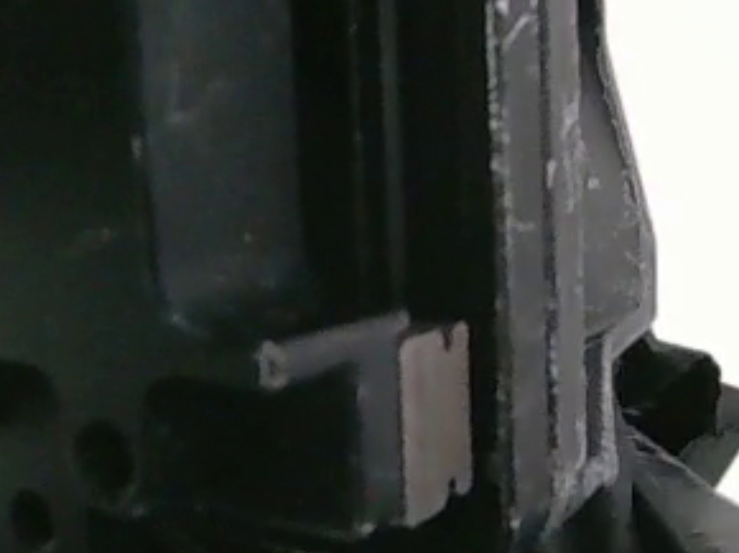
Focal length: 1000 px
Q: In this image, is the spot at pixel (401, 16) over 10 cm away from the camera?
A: Nope
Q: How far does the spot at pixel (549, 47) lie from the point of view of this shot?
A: Around 7.5 cm
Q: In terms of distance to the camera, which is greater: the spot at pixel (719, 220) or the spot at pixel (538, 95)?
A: The spot at pixel (719, 220)
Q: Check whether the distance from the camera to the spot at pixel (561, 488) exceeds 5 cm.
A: Yep
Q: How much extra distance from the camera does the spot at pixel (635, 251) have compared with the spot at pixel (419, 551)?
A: Around 3.3 cm
